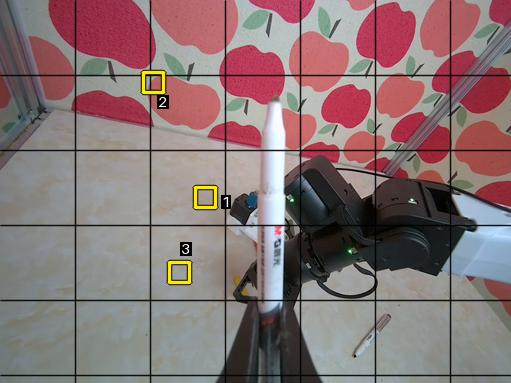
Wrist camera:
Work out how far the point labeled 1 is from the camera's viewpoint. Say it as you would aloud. twenty inches
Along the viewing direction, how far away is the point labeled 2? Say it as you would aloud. twenty-two inches
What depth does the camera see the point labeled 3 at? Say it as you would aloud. fifteen inches
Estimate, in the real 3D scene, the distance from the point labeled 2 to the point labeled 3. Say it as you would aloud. eighteen inches
